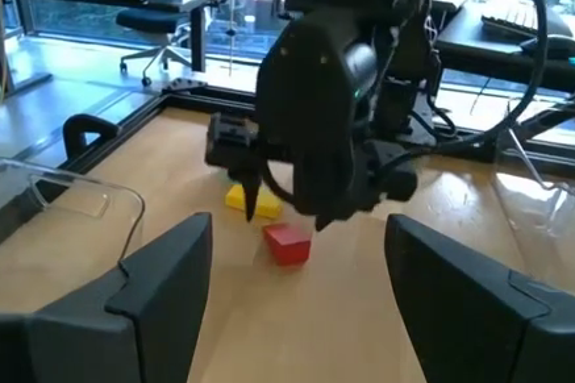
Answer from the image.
Input: How much more forward travel do the fingers need to be level with the red block at (287, 244) in centimetres?
Output: 26.7 cm along the approach axis.
Input: Is the red block at (287, 244) higher or lower than the gripper's aim point in the wrist camera, and by what distance in centimetres?
Output: Approximately 16.2 cm down.
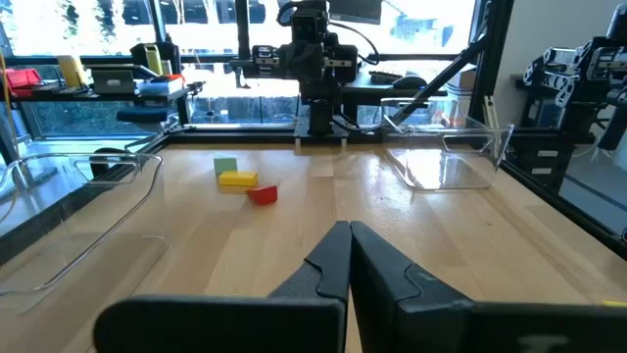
Input: How much more forward travel do the fingers need to be level with the red block at (262, 194) in centimetres?
Output: 35.9 cm along the approach axis.
